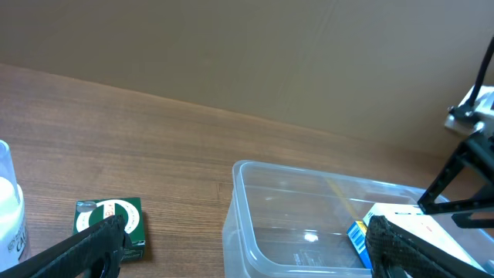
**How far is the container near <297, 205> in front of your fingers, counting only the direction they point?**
187 mm

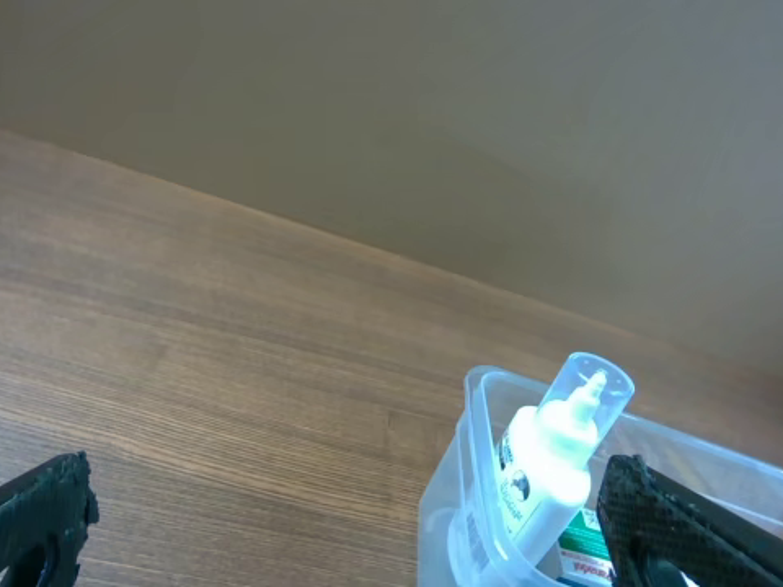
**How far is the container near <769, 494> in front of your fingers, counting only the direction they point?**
153 mm

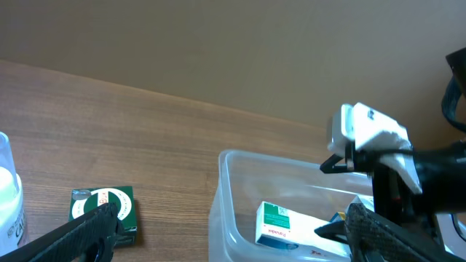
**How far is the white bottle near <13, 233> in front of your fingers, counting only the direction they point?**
38 mm

